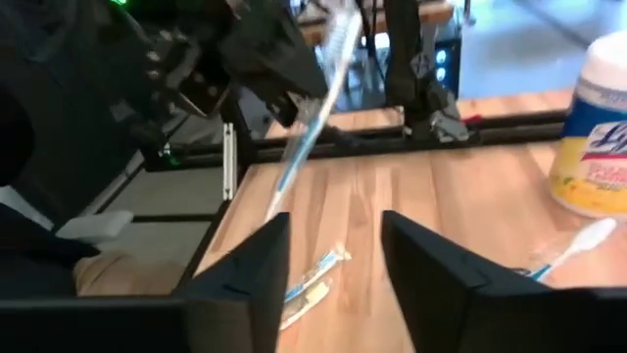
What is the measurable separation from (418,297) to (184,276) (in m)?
0.50

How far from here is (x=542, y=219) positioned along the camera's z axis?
438 millimetres

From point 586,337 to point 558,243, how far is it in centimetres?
47.1

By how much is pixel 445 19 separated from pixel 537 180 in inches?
42.66

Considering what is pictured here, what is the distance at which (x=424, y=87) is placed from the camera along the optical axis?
54.9 centimetres

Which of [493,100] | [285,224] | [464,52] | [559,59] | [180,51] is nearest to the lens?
[285,224]

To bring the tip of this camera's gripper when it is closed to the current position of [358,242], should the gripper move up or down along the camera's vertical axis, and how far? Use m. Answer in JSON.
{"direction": "down", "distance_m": 0.084}

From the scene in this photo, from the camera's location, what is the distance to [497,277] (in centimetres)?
6.3

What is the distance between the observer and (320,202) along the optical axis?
567 mm

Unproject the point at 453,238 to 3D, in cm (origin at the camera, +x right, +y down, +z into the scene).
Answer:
(19.8, 9.1, 44.6)

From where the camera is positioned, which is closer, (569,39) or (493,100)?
(493,100)

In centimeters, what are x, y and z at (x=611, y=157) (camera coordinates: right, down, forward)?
(34.5, -1.9, 36.3)

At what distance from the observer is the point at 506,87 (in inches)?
89.08

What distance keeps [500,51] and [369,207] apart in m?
2.82

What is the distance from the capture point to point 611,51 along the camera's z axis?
0.33 m

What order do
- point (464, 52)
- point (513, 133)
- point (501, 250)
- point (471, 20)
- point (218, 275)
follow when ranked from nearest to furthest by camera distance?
point (218, 275) < point (501, 250) < point (513, 133) < point (464, 52) < point (471, 20)

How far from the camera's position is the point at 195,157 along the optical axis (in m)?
0.76

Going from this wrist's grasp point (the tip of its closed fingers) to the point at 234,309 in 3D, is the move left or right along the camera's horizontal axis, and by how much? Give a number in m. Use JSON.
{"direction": "left", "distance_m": 0.023}

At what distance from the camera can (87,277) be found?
0.74 metres

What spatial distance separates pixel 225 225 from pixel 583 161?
53.4 cm

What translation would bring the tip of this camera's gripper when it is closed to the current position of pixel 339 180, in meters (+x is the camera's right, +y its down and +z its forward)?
(0.041, -0.006, 0.490)

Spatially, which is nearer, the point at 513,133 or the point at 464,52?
the point at 513,133

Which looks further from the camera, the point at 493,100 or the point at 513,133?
the point at 493,100

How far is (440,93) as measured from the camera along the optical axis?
1.848 ft

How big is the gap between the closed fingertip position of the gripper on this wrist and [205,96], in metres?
0.19

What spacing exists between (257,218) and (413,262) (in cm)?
50.9

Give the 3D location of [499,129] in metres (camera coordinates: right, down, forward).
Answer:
(0.347, -0.081, 0.587)
